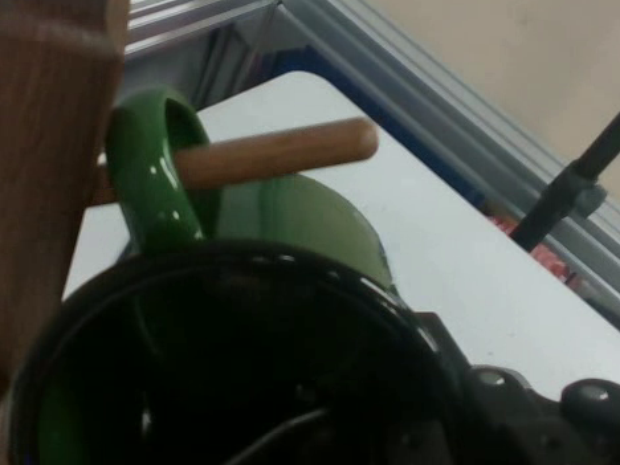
Operator: How far away does point x=522, y=325 sit from the point where this was shot?
a. 35.0 cm
b. 106.9 cm
c. 61.1 cm
d. 20.0 cm
Robot: c
Operator: Which has more distance from the camera: point x=21, y=16 or point x=327, y=76?
a. point x=21, y=16
b. point x=327, y=76
Robot: b
Operator: Camera-wise, point x=476, y=28 or point x=543, y=309, which is closer?
a. point x=476, y=28
b. point x=543, y=309
Robot: b
Operator: Which has the lower depth value, point x=386, y=27 or point x=466, y=339?
a. point x=386, y=27
b. point x=466, y=339
Robot: b
Operator: how far away is point x=327, y=76 from point x=466, y=339
a. 48.9 cm
b. 25.3 cm
Robot: a
Operator: Distance between point x=543, y=309 and point x=522, y=325 please
a. 1.5 cm
b. 3.1 cm
Robot: b
